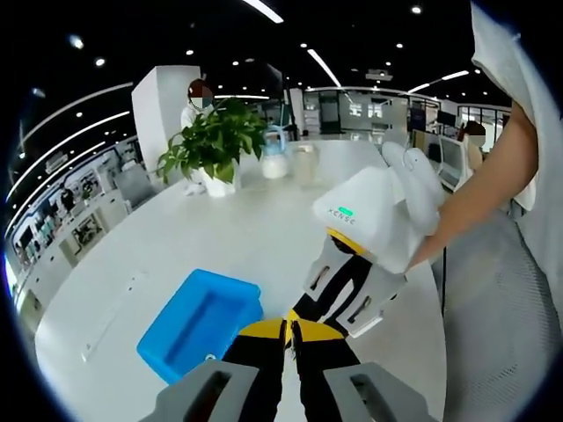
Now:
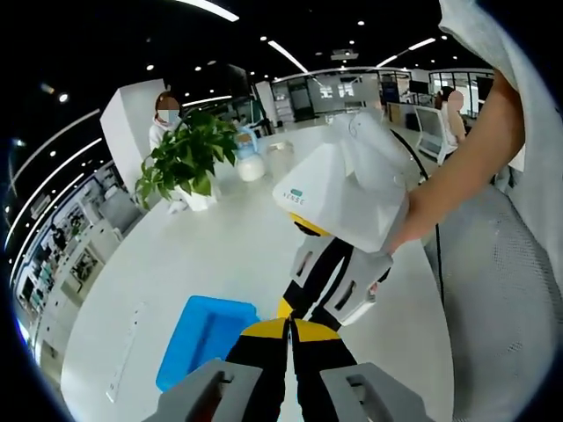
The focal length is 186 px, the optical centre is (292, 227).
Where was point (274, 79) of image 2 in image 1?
[307, 88]
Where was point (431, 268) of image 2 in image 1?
[436, 287]
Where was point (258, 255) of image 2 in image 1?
[269, 246]
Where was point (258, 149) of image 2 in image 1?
[285, 148]
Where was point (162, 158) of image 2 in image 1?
[191, 138]
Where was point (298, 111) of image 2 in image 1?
[325, 124]
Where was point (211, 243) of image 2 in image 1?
[223, 228]
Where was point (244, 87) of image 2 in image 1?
[278, 89]
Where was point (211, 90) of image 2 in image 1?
[244, 88]
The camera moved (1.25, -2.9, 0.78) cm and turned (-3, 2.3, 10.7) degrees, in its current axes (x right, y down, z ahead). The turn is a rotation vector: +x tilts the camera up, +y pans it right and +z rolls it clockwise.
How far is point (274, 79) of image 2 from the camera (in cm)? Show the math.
In image 1: (307, 88)
Lens distortion: too large to triangulate
Depth by eye ~ 447.3 cm
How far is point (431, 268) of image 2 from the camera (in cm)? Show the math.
In image 1: (436, 287)
Lens distortion: too large to triangulate
Depth by eye ~ 24.5 cm
